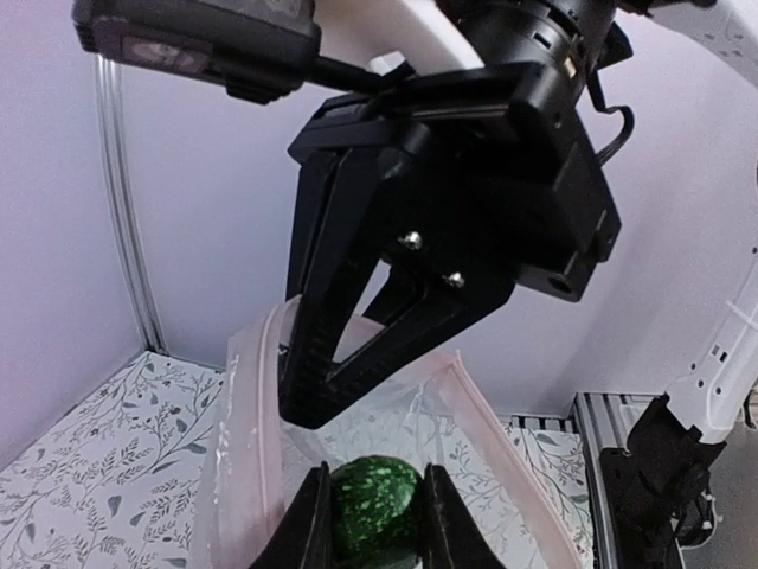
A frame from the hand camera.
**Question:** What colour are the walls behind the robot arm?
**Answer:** The walls are a pale lavender white.

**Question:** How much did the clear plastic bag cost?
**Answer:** Can't tell from the photo.

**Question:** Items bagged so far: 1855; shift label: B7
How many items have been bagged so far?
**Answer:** So far, 1855 items have been bagged.

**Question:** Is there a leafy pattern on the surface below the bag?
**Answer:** Yes, the surface is covered with a pattern of leaves and stems.

